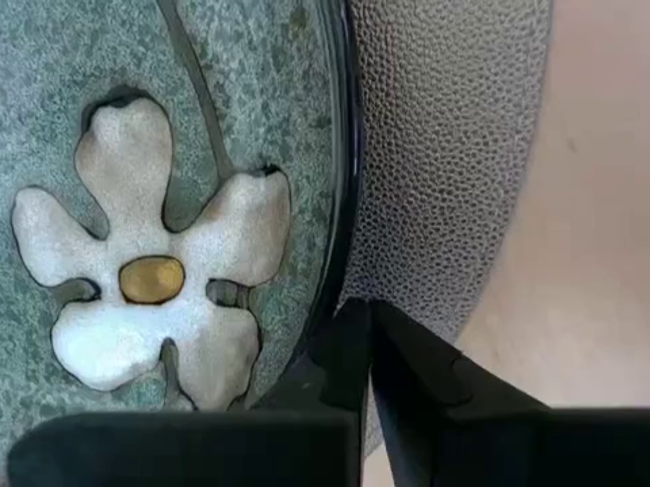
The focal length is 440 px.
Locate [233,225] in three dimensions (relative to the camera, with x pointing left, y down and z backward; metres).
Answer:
(0.024, -0.005, -0.114)

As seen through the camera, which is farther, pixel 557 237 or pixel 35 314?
pixel 35 314

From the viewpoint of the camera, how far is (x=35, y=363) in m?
0.14

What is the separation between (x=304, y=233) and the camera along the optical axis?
112 mm

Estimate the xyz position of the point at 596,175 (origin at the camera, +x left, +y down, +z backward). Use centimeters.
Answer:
(-6.0, -1.5, -9.5)

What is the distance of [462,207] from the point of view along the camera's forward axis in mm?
103

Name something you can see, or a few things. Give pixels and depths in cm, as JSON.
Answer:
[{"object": "placemat", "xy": [442, 161], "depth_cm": 10.1}, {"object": "plate", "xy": [20, 122], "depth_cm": 11.9}]

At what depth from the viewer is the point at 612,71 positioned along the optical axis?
0.09m

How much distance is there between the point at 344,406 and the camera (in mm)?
57

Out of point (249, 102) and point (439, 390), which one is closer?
point (439, 390)

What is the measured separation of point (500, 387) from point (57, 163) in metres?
0.12

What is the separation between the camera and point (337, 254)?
0.364 ft

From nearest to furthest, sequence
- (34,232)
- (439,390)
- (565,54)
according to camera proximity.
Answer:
1. (439,390)
2. (565,54)
3. (34,232)

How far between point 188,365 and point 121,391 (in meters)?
0.03

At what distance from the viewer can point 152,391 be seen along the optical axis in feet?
0.43

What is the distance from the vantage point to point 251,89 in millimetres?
105

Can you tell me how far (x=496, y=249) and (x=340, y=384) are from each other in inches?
2.36
